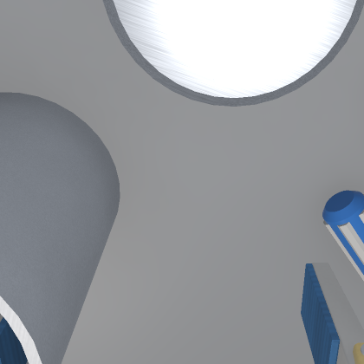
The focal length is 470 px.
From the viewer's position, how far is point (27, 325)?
110 millimetres

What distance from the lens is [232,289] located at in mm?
230

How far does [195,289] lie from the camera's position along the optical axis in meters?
0.231

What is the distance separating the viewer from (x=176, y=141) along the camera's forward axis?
0.655 feet

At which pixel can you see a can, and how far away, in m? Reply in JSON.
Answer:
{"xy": [233, 25], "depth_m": 0.146}

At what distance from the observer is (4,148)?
0.481 ft

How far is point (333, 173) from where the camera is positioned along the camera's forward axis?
20.2 centimetres

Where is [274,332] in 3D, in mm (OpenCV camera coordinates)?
(48, 77, 240)

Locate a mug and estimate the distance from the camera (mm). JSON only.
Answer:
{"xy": [21, 219], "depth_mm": 127}

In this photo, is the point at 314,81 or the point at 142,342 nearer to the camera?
the point at 314,81

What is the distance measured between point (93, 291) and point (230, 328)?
0.234ft

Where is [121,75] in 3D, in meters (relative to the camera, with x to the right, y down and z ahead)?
(-0.024, -0.043, 0.189)

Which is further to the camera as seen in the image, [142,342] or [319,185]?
[142,342]

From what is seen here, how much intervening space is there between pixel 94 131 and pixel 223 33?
77 millimetres

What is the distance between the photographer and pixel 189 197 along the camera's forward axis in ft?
0.690

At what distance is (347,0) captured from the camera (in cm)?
14.1

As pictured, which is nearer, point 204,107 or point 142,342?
point 204,107

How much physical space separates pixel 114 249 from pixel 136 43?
0.107m

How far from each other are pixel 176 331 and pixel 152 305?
0.066ft
